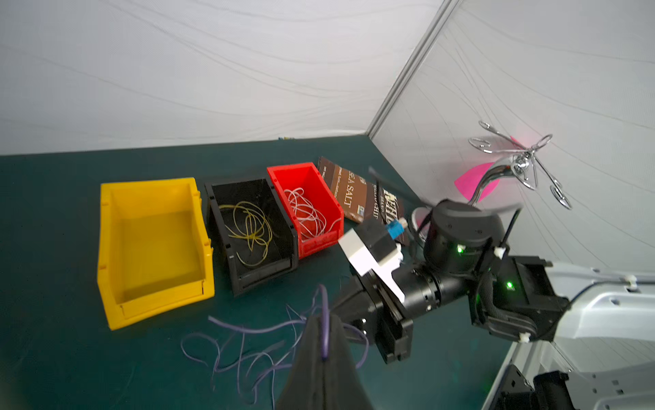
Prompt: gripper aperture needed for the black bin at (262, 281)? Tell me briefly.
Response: 118 mm wide.

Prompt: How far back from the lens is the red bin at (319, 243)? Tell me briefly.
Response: Maybe 465 mm.

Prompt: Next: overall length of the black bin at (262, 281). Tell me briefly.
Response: My estimate is 179 mm.

